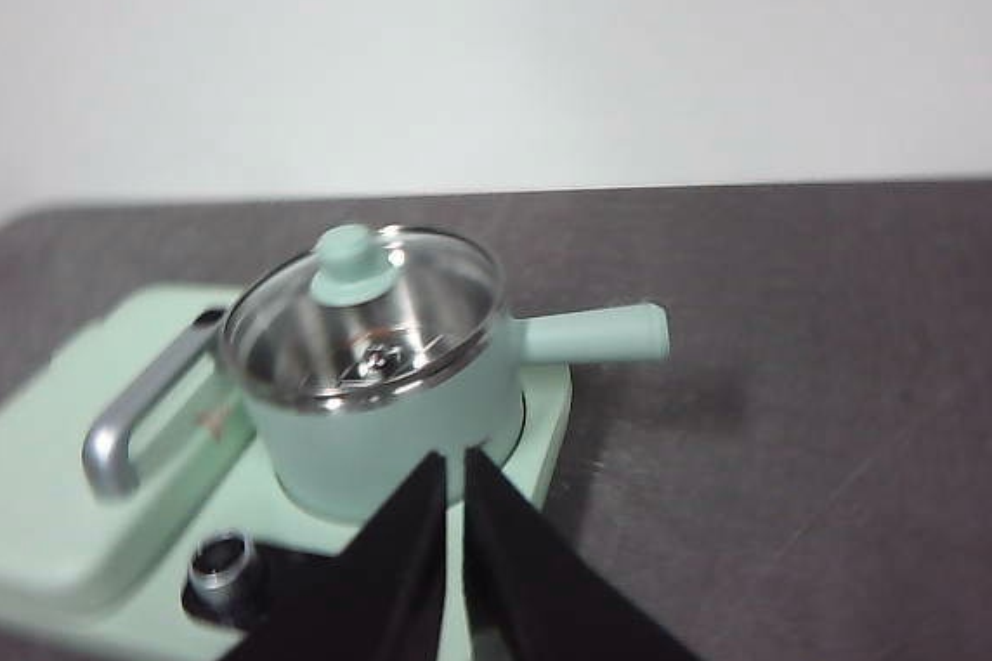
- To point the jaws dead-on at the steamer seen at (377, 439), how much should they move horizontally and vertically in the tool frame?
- left 3.6 cm, down 13.2 cm
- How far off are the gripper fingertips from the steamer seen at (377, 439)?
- 25.9 cm
